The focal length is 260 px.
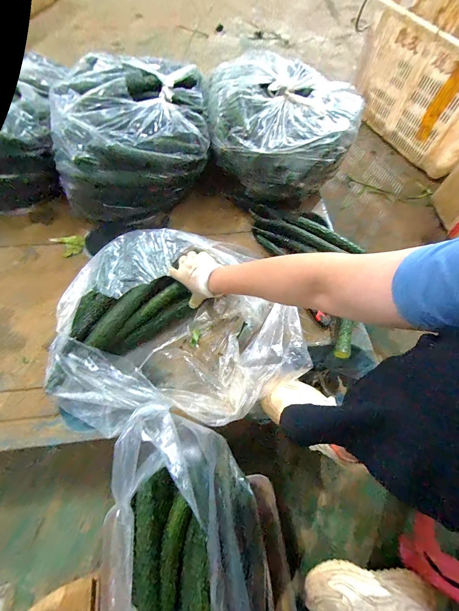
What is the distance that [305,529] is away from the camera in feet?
1.879

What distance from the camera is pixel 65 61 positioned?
1.298 m

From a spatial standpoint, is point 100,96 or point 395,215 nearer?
point 100,96

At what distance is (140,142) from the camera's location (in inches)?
22.78

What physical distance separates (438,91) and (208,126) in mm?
817

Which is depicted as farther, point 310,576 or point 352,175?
point 352,175

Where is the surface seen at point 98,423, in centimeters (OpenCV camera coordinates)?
(-25.5, 22.9, 50.7)

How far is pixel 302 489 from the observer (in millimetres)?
597

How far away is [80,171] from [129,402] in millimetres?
531

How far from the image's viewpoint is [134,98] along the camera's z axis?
60.4cm

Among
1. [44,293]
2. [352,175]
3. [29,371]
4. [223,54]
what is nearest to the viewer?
[29,371]

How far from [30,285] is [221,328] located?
0.490 metres

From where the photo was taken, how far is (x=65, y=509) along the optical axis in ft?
1.911

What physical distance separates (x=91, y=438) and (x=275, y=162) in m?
0.746

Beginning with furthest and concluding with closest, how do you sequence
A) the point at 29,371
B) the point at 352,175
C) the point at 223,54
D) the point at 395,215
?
the point at 223,54 > the point at 352,175 > the point at 395,215 > the point at 29,371

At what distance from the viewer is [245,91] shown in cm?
61.5

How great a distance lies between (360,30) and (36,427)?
1771mm

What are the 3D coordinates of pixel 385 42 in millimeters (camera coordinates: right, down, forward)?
(550, -927, 870)

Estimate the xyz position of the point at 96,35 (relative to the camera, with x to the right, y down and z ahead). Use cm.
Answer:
(-67.1, -137.5, 129.1)

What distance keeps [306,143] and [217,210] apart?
0.280 metres

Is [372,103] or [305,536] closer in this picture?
[305,536]

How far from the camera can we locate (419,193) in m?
0.954

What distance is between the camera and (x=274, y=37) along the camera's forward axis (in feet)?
4.387
